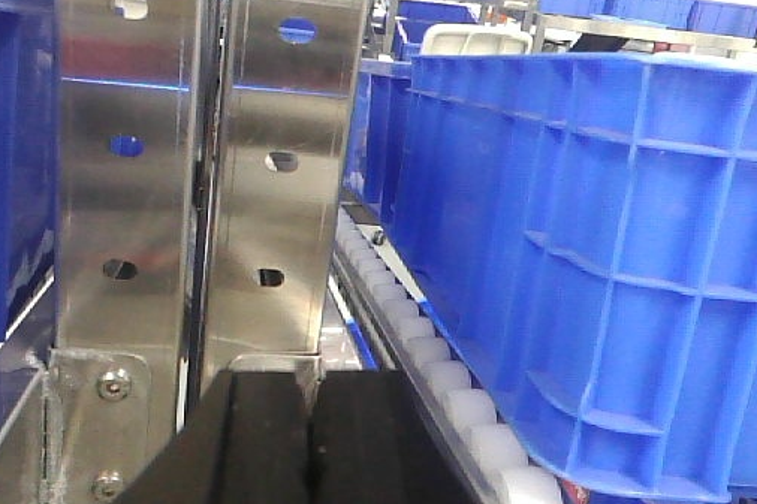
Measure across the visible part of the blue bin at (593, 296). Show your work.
Physical size ≈ 16.0 cm
Endpoints: (593, 56), (593, 489)
Size in pixels = 489 - 56 = 433 px
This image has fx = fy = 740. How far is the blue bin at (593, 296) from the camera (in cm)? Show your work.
Distance from the camera = focal length · physical size / size in pixels = 740 · 16.0 / 433 = 27.3 cm
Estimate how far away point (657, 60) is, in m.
0.239
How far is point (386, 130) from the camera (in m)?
0.699
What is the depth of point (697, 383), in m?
0.272
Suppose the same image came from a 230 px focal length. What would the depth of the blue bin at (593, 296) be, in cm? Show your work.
Distance from the camera = focal length · physical size / size in pixels = 230 · 16.0 / 433 = 8.5 cm
